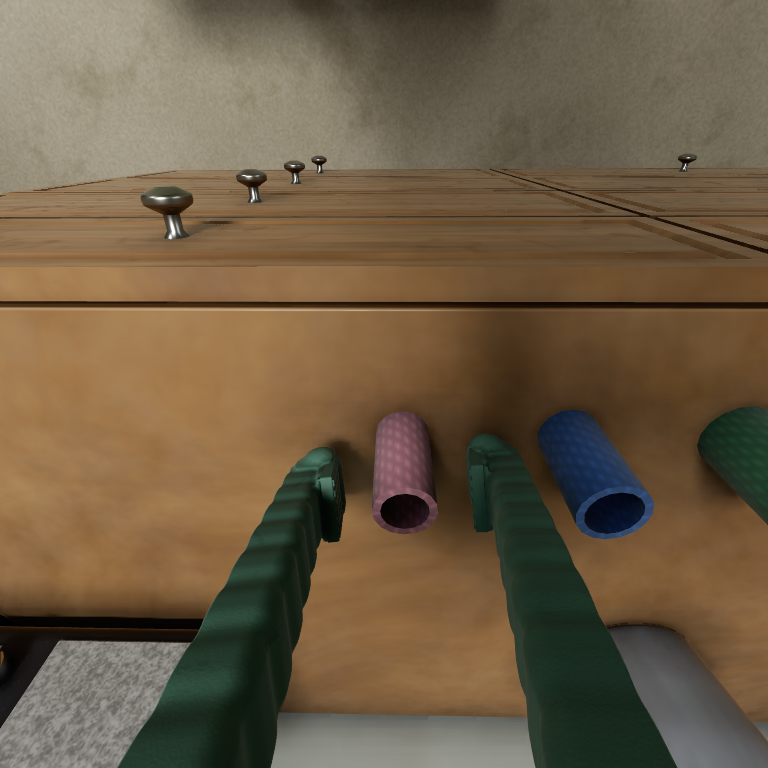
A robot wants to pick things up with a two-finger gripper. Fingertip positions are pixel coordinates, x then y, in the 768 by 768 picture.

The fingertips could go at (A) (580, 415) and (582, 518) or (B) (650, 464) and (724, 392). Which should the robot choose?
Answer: A

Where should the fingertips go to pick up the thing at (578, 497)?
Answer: [[537, 491], [642, 446]]

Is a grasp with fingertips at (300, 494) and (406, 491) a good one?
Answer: No

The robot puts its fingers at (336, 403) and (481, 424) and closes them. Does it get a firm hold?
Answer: No

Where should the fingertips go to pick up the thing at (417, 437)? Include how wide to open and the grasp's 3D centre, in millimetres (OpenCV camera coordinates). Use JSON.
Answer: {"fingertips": [[355, 469], [452, 467]], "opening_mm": 53, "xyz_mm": [11, 46, 224]}

